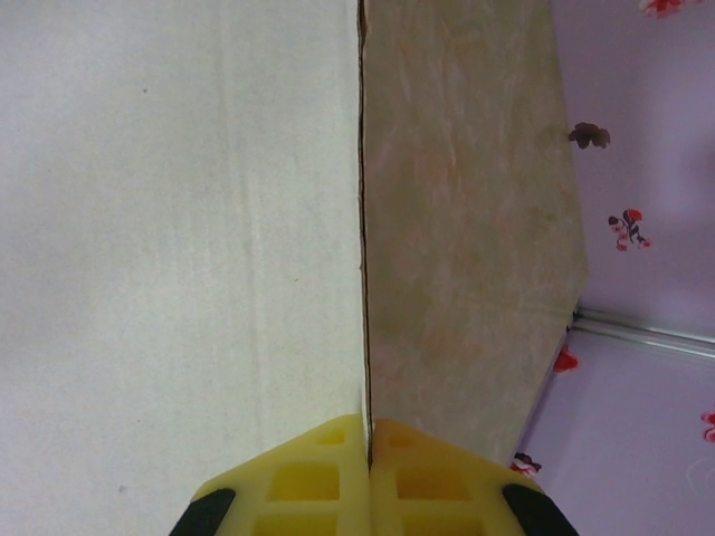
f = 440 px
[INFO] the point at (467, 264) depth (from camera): 35.8 cm
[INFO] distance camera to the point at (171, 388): 15.0 cm
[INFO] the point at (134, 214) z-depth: 14.4 cm
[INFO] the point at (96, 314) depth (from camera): 14.3 cm
